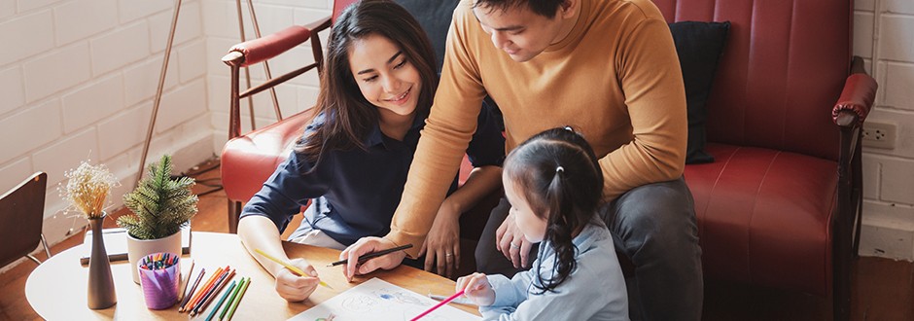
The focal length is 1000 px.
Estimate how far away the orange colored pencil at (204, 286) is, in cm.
168.3
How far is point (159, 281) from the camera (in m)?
1.64
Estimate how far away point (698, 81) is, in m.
2.60
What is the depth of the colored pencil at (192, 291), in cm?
167.7
